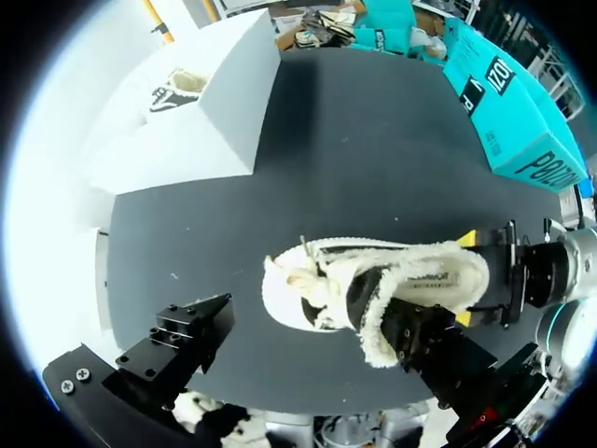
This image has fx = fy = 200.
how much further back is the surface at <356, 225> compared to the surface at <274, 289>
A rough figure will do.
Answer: about 51 mm
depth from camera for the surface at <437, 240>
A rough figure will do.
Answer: about 214 mm
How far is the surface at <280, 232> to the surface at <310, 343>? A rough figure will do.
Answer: about 142 mm
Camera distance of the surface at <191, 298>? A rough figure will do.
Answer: about 237 mm
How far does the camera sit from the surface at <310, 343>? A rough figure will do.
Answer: about 212 mm
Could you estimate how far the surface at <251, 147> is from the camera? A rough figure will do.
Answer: about 239 mm
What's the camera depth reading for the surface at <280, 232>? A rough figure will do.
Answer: about 238 mm
